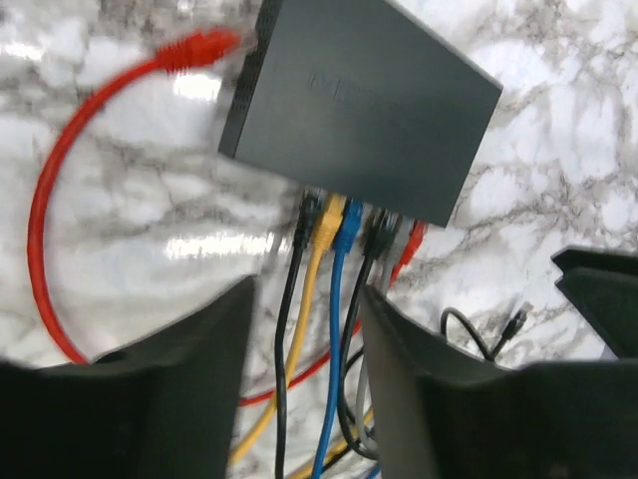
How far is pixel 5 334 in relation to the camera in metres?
0.176

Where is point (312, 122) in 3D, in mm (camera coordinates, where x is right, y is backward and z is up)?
(-4, -190, 59)

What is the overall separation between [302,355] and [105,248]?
14.8 centimetres

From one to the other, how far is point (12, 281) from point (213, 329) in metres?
0.132

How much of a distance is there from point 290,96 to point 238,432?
222 mm

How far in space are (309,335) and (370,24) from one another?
0.630 feet

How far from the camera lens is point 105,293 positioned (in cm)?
19.2

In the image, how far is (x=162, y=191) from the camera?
0.623 ft

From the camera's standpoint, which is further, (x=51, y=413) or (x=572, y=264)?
(x=572, y=264)

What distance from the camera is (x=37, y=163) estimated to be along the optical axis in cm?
16.1

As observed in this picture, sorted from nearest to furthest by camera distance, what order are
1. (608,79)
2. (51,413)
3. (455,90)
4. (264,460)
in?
(51,413) < (455,90) < (264,460) < (608,79)

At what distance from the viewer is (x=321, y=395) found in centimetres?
29.8

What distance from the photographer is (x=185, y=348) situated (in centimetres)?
8.2

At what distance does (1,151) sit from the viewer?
0.153m

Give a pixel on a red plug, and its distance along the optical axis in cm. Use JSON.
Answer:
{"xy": [199, 47], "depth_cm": 16.5}

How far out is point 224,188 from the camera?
20.5 centimetres

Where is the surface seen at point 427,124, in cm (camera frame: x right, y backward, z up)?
(6.2, -22.8, 7.0)

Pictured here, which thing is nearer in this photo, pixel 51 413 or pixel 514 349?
pixel 51 413
